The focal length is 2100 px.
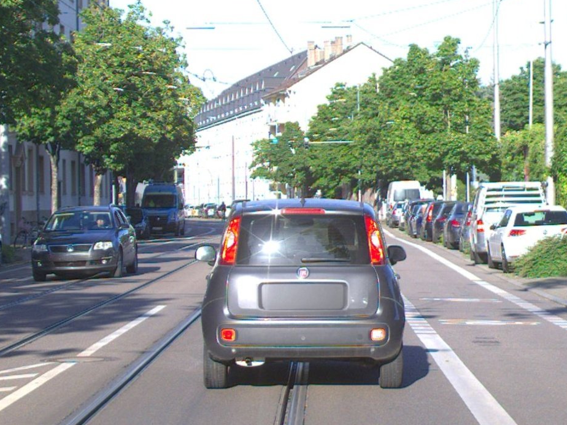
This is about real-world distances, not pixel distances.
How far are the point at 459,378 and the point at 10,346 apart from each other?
593 cm

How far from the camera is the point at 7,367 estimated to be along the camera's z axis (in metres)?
19.4

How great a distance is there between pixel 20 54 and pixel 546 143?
31.7m

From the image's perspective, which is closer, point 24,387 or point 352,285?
point 352,285

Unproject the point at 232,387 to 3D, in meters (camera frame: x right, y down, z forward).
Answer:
(-0.39, 1.33, 16.12)

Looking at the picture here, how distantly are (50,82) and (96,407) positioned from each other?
45.2 metres

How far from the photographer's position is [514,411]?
15115 mm

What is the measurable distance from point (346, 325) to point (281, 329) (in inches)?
19.5

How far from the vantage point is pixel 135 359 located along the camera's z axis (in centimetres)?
2013

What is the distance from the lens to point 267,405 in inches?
610

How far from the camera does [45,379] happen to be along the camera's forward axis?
59.1 feet

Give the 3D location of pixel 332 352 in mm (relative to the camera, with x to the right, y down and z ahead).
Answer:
(372, 1049, 15824)

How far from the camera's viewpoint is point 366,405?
50.8 ft

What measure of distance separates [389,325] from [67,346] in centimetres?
671

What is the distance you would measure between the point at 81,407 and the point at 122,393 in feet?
4.10

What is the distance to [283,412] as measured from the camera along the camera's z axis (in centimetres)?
1496

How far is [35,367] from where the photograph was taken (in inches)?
764

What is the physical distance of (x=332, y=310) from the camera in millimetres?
16155

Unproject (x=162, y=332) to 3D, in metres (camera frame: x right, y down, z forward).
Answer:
(-1.37, 1.36, 23.99)
